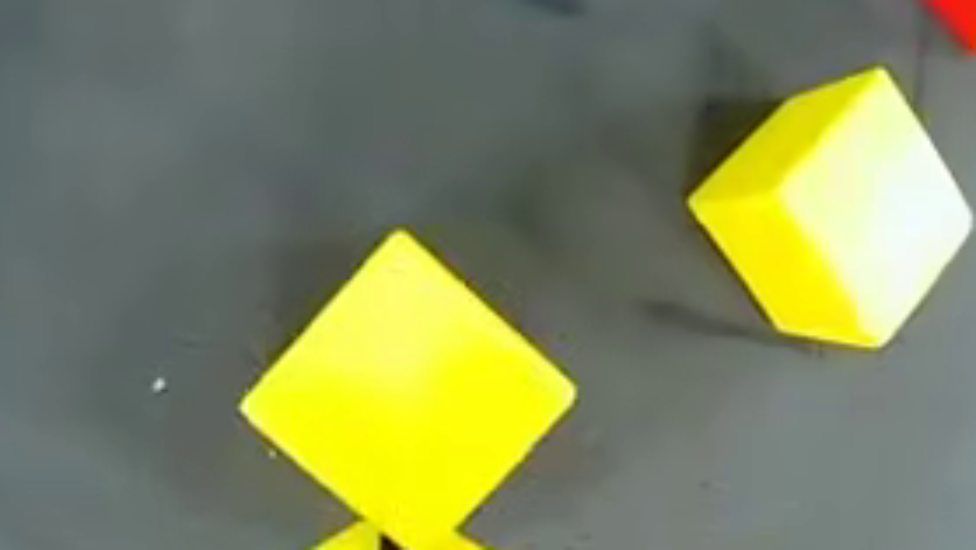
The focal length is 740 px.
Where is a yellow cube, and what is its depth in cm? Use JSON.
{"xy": [407, 401], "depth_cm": 8.4}
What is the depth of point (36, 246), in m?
0.113
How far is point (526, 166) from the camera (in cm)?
11.9
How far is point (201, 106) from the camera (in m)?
0.115
